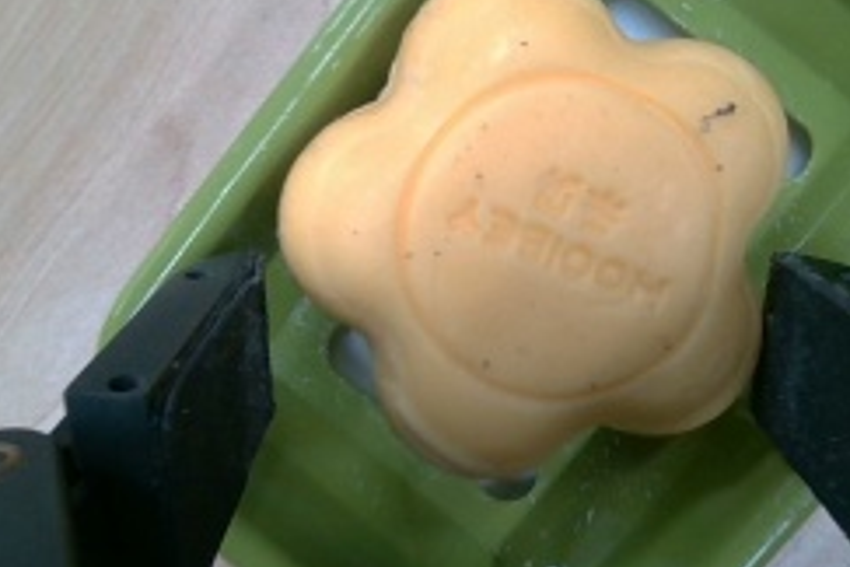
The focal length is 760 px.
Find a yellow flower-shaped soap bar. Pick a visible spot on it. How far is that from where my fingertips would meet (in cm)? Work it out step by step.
Where the fingertips would meet: pixel (502, 341), depth ~ 11.4 cm
Yellow flower-shaped soap bar: pixel (526, 204), depth ~ 7.3 cm
Ahead = object depth - fingertip depth = 7.3 - 11.4 = -4.1 cm
Right of the fingertips ~ -0.1 cm
Down from the fingertips ~ -1.6 cm
Distance = sqrt(ahead**2 + right**2 + down**2) = sqrt((-4.1)**2 + (-0.1)**2 + (-1.6)**2) = 4.4 cm
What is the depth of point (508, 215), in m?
0.073
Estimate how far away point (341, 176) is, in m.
0.079
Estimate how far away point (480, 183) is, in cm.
7.3
